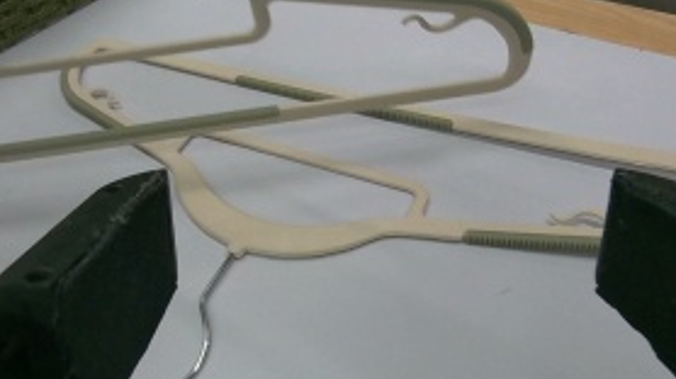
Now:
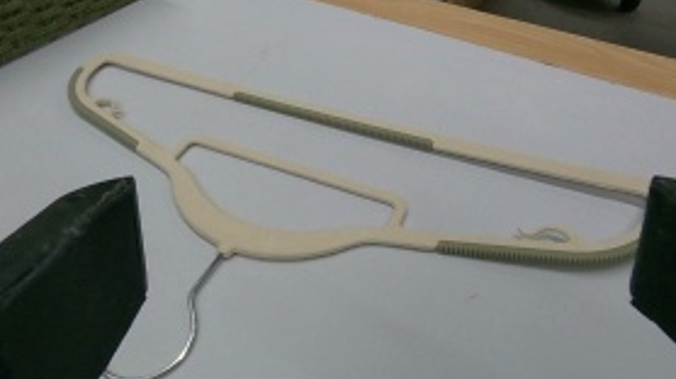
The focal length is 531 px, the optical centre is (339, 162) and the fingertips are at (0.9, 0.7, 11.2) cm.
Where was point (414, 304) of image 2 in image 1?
[443, 301]
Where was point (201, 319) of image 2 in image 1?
[215, 326]
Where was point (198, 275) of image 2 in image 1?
[209, 278]
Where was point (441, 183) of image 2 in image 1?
[464, 166]
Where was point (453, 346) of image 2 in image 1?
[487, 345]
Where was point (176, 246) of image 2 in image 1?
[184, 247]
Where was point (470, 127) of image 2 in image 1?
[491, 104]
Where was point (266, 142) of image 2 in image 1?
[274, 129]
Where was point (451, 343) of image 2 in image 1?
[485, 343]
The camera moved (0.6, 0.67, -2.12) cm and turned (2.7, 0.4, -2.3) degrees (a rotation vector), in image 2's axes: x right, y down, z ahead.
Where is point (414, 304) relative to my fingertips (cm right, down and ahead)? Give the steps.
Match in image 1: (443, 301)
Lens distortion: small
With the camera's turn undone = (443, 301) rotated by (-2.7, -0.4, 2.3) degrees = (434, 332)
Parallax in y = 332 - 304 = 28 px
Pixels from centre = 332 - 162 = 170 px
Depth = (focal length * move down - pixels from centre * move ahead) / parallax = (531 * 0.67 - 170 * (-2.12)) / 28 = (355.77 - (-360.4)) / 28 = 716.17 / 28 = 25.6 cm
Right of the camera = (x - centre x) * depth / focal length = (414 - 339) * 25.6 / 531 = 3.6 cm
Down from the camera = (y - centre y) * depth / focal length = (304 - 162) * 25.6 / 531 = 6.8 cm
Offset = (right, down, depth) - fingertips = (3.6, 6.8, 25.6) - (0.9, 0.7, 11.2) = (2.7, 6.1, 14.4) cm
If I closed now, would that point be between the fingertips? no
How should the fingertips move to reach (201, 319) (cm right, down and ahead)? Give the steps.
Match in image 1: (215, 326)
Lens distortion: small
With the camera's turn undone = (215, 326) rotated by (-2.7, -0.4, 2.3) degrees = (202, 349)
Parallax in y = 349 - 319 = 30 px
Pixels from centre = 349 - 162 = 187 px
Depth = (focal length * move down - pixels from centre * move ahead) / parallax = (531 * 0.67 - 187 * (-2.12)) / 30 = (355.77 - (-396.44)) / 30 = 752.21 / 30 = 25.1 cm
Right of the camera = (x - centre x) * depth / focal length = (201 - 339) * 25.1 / 531 = -6.5 cm
Down from the camera = (y - centre y) * depth / focal length = (319 - 162) * 25.1 / 531 = 7.4 cm
Offset = (right, down, depth) - fingertips = (-6.5, 7.4, 25.1) - (0.9, 0.7, 11.2) = (-7.4, 6.7, 13.9) cm
If I closed now, would that point be between the fingertips? no
